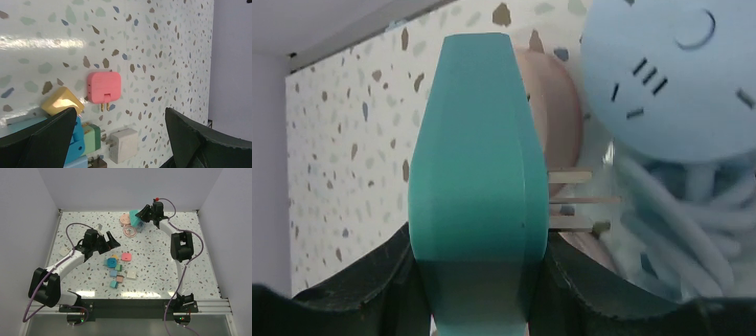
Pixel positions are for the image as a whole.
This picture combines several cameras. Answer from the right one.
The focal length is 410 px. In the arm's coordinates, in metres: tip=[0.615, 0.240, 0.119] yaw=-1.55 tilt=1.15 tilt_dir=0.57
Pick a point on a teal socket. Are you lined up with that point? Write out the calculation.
Teal socket: at (478, 188)
Going straight down, the gripper lands at: (620, 206)
Error right in the picture ≈ 0.046 m (measured parallel to the ground, though from here the point appears left of the landing spot)
Error up in the picture ≈ 0.013 m
Picture right, in the arm's axes = (cos(yaw), sin(yaw)) = (cos(-1.55), sin(-1.55)) = (0.021, -1.000)
Picture up, in the arm's axes = (-sin(yaw), cos(yaw)) = (1.000, 0.021)
Move = error right × picture right + error up × picture up = 0.046 × (0.021, -1.000) + 0.013 × (1.000, 0.021) = (0.014, -0.046) m
New position = tip + move = (0.615, 0.240) + (0.014, -0.046) = (0.629, 0.194) m
Distance to move = √(0.014² + (-0.046)²) = 0.048 m
Lined up (within 0.02 m)? 0.048 ≥ 0.02, so no
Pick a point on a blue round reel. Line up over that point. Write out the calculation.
Blue round reel: at (706, 25)
Going straight down, the gripper lands at: (620, 206)
Error right in the picture ≈ 0.054 m
Error up in the picture ≈ 0.070 m
Picture right, in the arm's axes = (cos(yaw), sin(yaw)) = (cos(-1.55), sin(-1.55)) = (0.021, -1.000)
Picture up, in the arm's axes = (-sin(yaw), cos(yaw)) = (1.000, 0.021)
Move = error right × picture right + error up × picture up = 0.054 × (0.021, -1.000) + 0.070 × (1.000, 0.021) = (0.071, -0.053) m
New position = tip + move = (0.615, 0.240) + (0.071, -0.053) = (0.686, 0.187) m
Distance to move = √(0.071² + (-0.053)²) = 0.089 m
Lined up before the move (within 0.02 m)? 0.089 ≥ 0.02, so no
